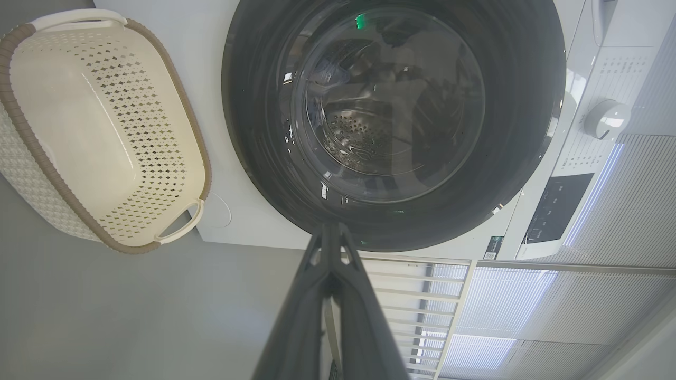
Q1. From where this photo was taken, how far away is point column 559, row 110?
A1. approx. 31.9 centimetres

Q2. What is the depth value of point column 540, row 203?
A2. approx. 42.8 centimetres

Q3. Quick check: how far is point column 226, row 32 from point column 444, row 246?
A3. approx. 50.4 centimetres

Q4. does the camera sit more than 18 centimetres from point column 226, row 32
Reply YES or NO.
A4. YES

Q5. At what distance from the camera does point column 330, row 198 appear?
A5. approx. 45.4 centimetres

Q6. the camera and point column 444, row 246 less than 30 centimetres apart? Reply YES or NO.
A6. NO

